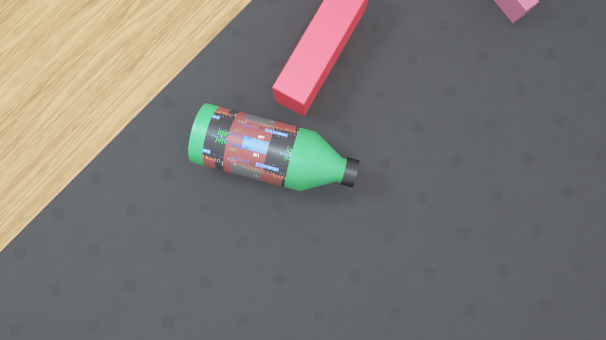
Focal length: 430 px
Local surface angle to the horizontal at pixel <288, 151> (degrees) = 1
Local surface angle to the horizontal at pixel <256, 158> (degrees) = 27
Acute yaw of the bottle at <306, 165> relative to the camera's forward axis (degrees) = 75
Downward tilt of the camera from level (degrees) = 83
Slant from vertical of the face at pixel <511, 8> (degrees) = 0
